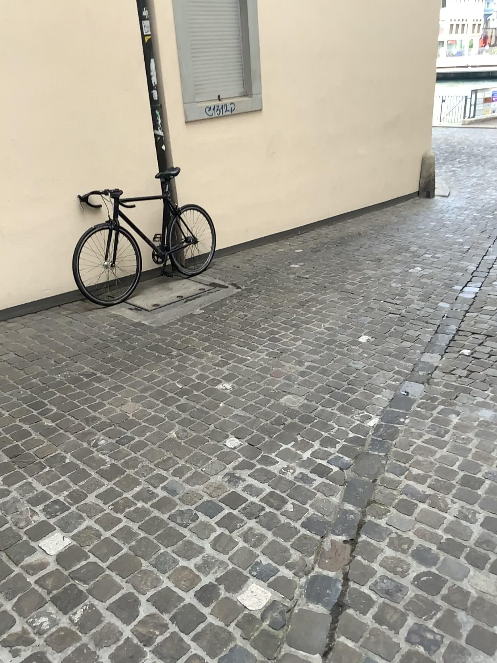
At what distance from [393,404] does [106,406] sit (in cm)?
157

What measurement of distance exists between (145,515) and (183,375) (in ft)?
4.15

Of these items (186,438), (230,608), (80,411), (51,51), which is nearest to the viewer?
(230,608)

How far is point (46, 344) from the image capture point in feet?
12.6

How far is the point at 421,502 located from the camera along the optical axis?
2.23 metres

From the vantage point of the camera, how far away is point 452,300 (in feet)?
14.7

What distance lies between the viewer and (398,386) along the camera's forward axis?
3199 millimetres

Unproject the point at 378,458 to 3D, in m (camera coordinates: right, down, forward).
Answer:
(0.60, 0.62, 2.53)

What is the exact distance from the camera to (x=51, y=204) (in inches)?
171

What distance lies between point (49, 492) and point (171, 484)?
1.68 feet

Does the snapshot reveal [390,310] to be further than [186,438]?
Yes

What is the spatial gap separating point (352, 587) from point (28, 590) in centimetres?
109

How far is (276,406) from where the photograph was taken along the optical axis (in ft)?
9.89

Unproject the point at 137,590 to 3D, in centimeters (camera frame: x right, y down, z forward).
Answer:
(-37, 90, 185)

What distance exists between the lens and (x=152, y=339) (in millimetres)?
3916

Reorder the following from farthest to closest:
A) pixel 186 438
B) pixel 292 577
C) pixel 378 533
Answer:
1. pixel 186 438
2. pixel 378 533
3. pixel 292 577

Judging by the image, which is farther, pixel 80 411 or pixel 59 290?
pixel 59 290

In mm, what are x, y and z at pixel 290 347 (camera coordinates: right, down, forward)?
(288, 154, 3736)

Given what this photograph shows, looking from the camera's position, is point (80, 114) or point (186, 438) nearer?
point (186, 438)

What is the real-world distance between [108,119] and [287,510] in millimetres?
3641

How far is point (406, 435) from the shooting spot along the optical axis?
8.87 ft

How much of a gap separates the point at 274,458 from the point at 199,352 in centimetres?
130

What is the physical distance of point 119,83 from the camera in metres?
4.57
